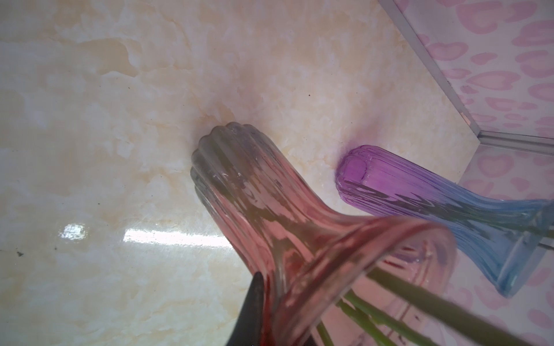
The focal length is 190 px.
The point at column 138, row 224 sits 23 cm from the camera.
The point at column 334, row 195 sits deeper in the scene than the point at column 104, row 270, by 13 cm.
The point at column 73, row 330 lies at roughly 24 cm from the camera.
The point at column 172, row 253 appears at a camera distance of 26 cm.
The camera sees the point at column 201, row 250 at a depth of 28 cm.
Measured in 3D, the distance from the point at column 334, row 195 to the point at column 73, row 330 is 41 cm.
